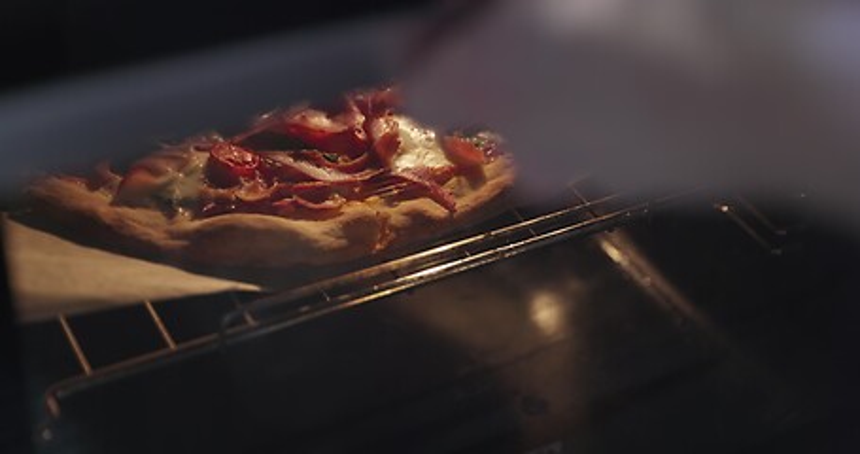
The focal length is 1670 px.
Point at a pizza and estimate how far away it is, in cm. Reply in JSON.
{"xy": [288, 190], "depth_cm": 95.0}
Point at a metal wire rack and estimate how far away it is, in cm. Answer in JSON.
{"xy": [363, 282], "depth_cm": 93.2}
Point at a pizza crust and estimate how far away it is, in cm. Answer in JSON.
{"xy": [267, 229], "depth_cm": 91.7}
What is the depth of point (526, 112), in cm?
97.7
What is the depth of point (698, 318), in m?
1.046
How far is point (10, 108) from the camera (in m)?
0.783
